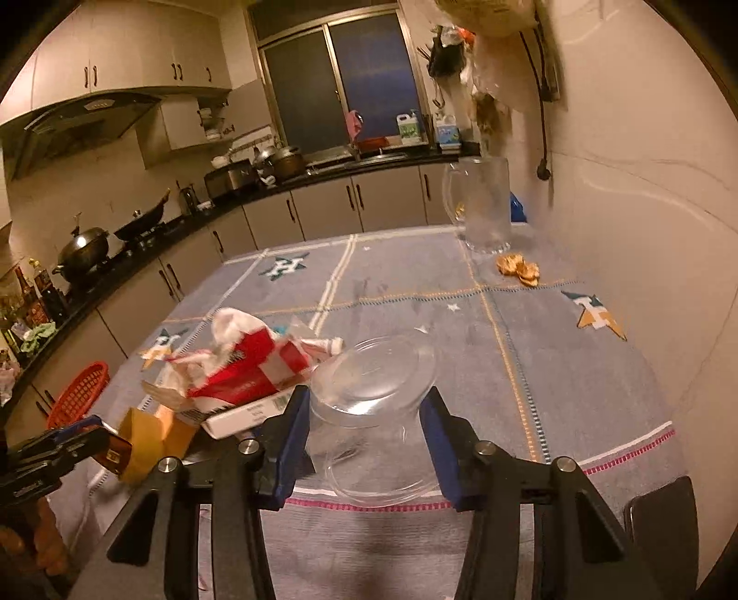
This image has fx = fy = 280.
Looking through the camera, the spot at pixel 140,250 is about 96.2cm away.
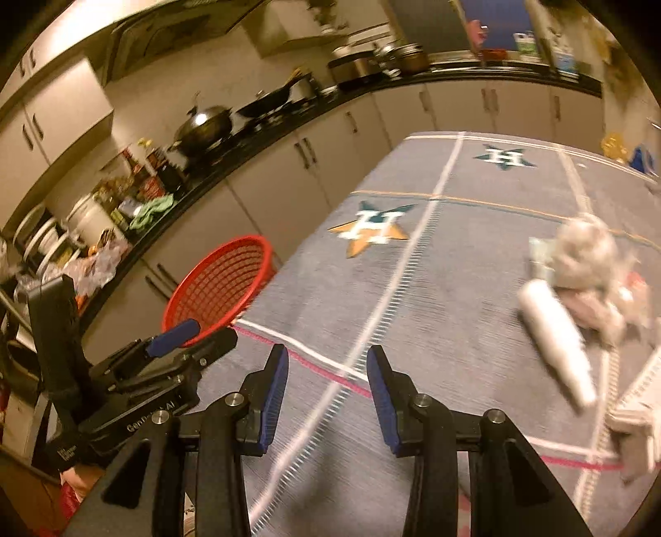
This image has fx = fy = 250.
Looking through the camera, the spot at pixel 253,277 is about 45.0cm away.
